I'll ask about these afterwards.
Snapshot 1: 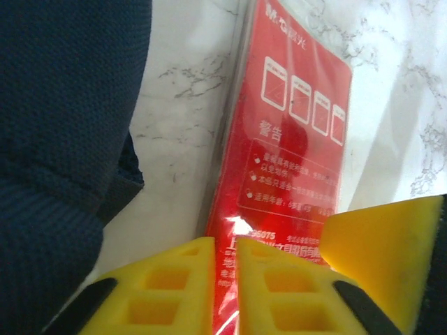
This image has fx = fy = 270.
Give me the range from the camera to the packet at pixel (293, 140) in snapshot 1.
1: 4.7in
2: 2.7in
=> 1: 4.7in
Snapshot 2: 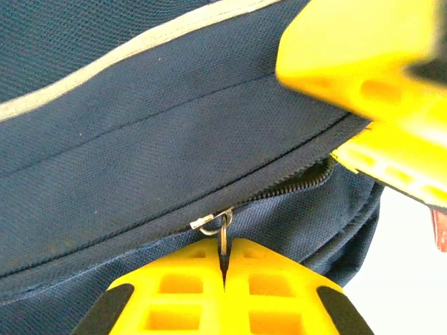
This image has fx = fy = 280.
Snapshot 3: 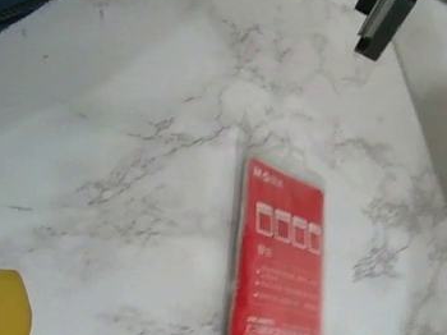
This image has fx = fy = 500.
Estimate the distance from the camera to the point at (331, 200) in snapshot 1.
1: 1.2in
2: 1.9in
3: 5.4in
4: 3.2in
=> 3: 5.4in
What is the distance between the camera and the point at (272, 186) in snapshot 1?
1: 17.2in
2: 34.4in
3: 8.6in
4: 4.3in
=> 4: 4.3in
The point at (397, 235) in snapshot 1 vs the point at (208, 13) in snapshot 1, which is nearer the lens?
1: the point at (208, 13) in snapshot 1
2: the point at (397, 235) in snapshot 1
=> 2: the point at (397, 235) in snapshot 1
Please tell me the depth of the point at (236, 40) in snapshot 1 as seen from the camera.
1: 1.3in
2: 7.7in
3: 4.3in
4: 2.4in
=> 3: 4.3in
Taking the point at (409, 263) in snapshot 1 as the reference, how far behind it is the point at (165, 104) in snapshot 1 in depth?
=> 1.0in
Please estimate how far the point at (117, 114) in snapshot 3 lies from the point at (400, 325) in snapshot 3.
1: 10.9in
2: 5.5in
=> 1: 10.9in
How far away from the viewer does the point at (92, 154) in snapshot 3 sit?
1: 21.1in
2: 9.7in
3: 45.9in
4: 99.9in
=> 2: 9.7in
